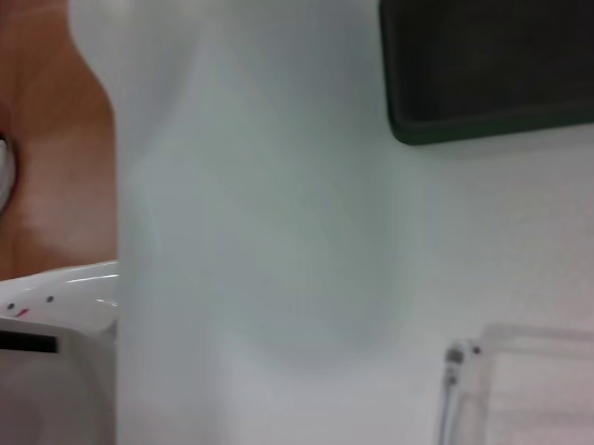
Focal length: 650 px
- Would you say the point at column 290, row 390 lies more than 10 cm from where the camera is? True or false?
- True
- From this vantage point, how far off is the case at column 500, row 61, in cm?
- 26.8 cm
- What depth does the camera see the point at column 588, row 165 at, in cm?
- 25.6 cm
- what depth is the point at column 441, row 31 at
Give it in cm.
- 27.7 cm
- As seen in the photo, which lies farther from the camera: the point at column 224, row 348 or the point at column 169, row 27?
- The point at column 169, row 27
